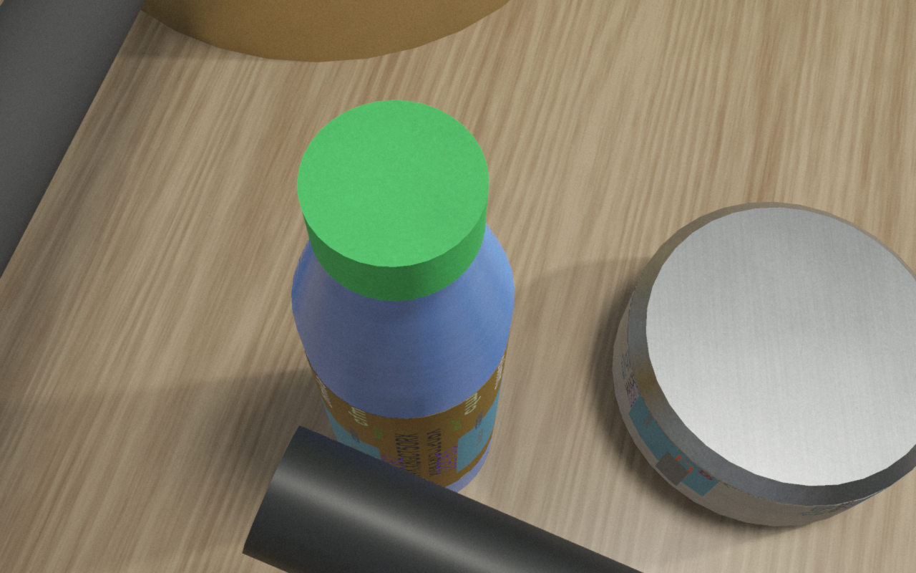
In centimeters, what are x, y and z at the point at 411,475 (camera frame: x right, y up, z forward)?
(-0.7, -3.0, 15.9)

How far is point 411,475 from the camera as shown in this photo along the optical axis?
159 mm

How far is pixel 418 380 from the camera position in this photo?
18.2 centimetres

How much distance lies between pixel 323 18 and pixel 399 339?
0.17 m

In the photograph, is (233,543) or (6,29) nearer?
(6,29)

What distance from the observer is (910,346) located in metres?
0.26

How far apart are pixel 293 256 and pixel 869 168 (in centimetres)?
18.5

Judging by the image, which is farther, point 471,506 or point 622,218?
point 622,218

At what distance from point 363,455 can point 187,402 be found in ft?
0.46

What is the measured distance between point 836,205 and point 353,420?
18.4 cm

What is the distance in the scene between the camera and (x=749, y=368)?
253 mm

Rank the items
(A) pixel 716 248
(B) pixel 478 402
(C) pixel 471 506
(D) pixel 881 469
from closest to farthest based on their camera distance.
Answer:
(C) pixel 471 506 < (B) pixel 478 402 < (D) pixel 881 469 < (A) pixel 716 248

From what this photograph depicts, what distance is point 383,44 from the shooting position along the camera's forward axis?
1.081 feet

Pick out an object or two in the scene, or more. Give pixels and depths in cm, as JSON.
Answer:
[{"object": "bottle", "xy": [403, 289], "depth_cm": 15.7}]

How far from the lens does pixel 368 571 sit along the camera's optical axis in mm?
149

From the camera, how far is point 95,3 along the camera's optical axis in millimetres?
185

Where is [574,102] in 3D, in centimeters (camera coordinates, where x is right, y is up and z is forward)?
(3.8, 6.1, 32.8)

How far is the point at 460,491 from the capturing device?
0.901 ft
